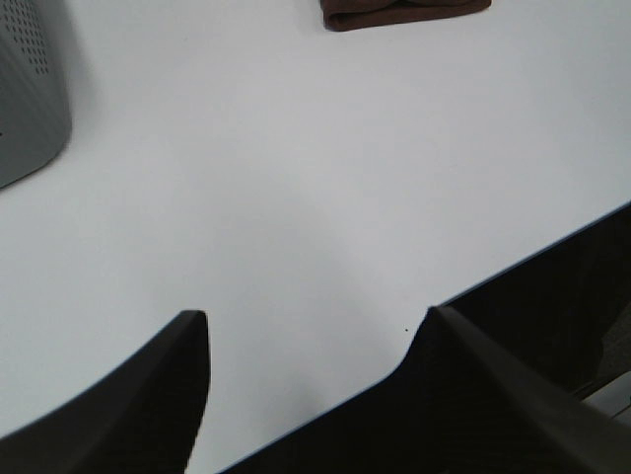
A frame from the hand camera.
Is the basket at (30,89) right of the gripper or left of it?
left

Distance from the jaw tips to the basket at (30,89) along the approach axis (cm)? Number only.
25.5

